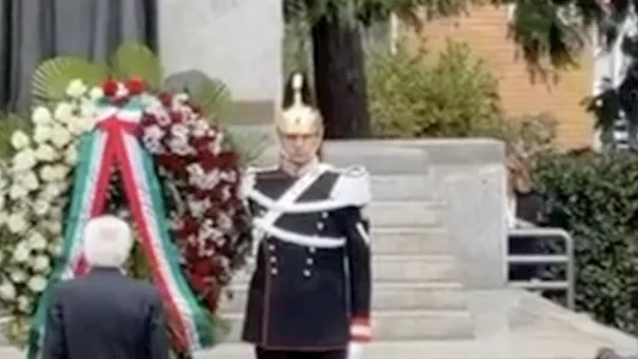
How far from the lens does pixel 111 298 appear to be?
936 centimetres

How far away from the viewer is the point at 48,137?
11.0m

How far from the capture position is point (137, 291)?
9411 mm

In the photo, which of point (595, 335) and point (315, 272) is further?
point (595, 335)

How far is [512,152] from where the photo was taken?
1935cm

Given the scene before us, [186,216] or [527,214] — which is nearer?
[186,216]

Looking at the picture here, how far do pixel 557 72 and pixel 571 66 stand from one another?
0.55 metres

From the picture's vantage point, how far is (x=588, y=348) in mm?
12626

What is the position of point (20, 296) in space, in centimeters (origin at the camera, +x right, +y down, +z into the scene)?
(-119, 47, 1097)

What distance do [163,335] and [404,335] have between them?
3.48 meters

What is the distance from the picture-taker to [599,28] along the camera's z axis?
21734mm

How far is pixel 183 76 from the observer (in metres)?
12.1

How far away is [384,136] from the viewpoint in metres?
29.9

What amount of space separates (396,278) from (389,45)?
63.4ft

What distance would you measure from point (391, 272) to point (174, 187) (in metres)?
2.49

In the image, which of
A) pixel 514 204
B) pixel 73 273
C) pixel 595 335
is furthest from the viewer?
pixel 514 204

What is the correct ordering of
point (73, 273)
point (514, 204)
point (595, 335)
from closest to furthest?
1. point (73, 273)
2. point (595, 335)
3. point (514, 204)

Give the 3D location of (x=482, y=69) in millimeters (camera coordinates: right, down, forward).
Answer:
(1967, -1324, 33354)

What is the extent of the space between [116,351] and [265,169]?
6.76 feet

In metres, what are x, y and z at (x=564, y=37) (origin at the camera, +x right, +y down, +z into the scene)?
(1.89, -1.09, 21.29)

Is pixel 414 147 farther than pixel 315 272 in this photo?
Yes

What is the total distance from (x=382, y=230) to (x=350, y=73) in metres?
8.45

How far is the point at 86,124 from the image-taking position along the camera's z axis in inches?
435
